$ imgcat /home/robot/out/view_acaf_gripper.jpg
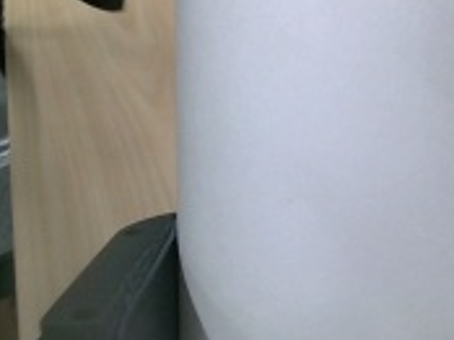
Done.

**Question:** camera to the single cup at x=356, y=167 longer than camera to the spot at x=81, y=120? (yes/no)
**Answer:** no

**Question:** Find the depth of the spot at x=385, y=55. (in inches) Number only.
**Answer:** 2.5

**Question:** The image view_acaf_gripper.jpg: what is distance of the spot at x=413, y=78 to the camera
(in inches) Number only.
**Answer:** 2.5

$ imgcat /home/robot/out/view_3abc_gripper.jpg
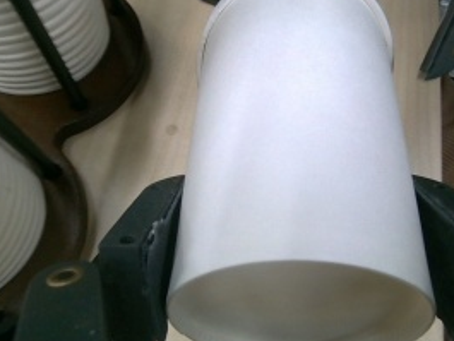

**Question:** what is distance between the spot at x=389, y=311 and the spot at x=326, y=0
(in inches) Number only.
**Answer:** 2.8

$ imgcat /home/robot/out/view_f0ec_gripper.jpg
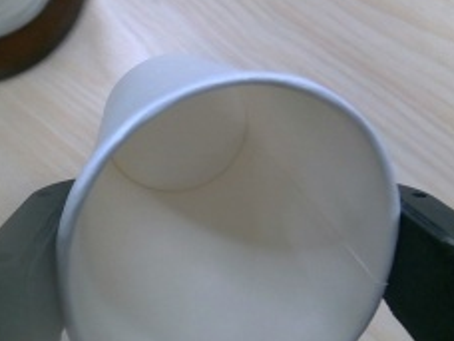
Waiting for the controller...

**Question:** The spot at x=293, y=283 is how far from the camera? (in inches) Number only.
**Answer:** 4.0

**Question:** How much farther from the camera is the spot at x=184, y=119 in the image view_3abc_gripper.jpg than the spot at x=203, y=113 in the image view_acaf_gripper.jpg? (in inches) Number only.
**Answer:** 5.2

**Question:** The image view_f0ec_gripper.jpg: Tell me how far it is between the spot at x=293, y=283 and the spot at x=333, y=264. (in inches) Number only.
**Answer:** 0.4

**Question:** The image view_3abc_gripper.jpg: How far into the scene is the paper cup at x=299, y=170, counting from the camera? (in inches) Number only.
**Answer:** 2.6

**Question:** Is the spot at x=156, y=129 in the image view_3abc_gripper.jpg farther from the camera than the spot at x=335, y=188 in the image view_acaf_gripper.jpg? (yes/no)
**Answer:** yes

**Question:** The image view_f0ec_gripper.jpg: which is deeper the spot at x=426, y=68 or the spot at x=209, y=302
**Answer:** spot at x=426, y=68

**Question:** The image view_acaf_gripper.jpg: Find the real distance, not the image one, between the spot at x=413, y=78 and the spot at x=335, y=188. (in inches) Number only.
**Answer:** 0.6

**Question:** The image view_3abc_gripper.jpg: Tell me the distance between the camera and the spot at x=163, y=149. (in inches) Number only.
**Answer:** 7.8

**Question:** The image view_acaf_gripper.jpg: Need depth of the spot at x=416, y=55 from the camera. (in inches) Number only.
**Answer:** 2.5

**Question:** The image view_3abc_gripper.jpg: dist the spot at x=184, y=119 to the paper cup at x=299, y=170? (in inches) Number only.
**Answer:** 5.8

